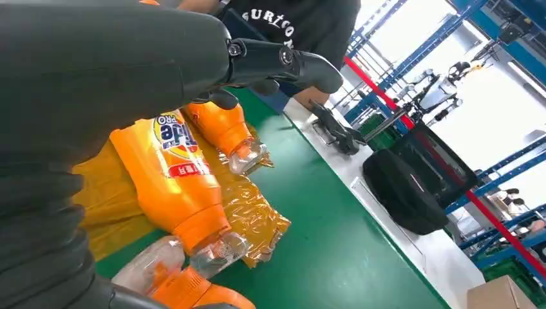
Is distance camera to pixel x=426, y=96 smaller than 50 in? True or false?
false

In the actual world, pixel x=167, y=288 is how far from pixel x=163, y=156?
It comes to 4.5 in.

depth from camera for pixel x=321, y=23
Roughly 32.1 in.

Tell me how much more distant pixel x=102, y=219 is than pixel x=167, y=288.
Roughly 1.6 in farther from the camera.

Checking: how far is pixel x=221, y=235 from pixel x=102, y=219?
My estimate is 4.4 in.

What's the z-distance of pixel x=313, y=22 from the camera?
I'd say 32.3 in.

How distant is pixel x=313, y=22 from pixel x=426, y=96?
The distance is about 107.9 in.

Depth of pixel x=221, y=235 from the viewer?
I'd say 9.8 in.

